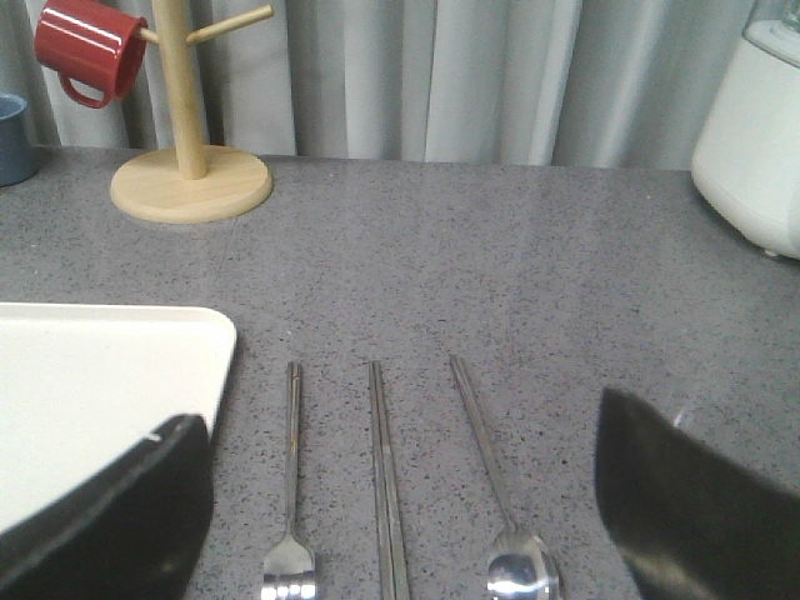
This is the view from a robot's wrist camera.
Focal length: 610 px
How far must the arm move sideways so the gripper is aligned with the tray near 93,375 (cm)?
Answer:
19.7 cm left.
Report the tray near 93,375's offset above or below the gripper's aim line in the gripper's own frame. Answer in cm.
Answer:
12.1 cm down.
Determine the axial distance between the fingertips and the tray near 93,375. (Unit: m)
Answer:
0.249 m.
